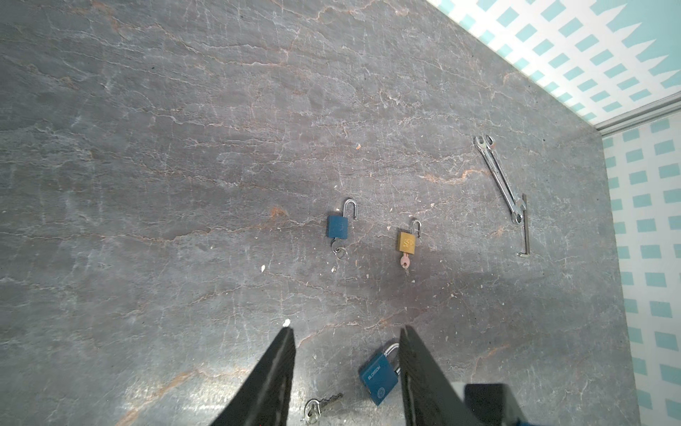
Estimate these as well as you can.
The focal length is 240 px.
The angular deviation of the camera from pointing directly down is 25 deg.
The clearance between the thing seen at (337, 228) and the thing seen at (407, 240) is 0.068 meters.
